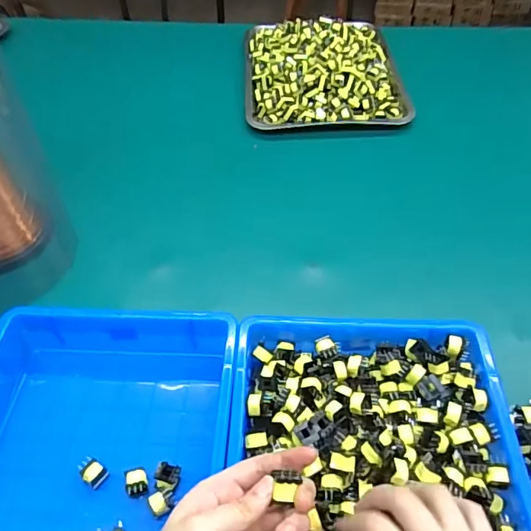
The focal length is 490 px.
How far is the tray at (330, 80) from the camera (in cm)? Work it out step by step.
Opposite edges: (245, 115), (414, 109)
Physical span ≈ 31.3 cm
Span in pixels = √((414 - 245)² + (115 - 109)²) = 169 px
Distance from the camera = focal length · physical span / span in pixels = 490 · 31.3 / 169 = 90.8 cm
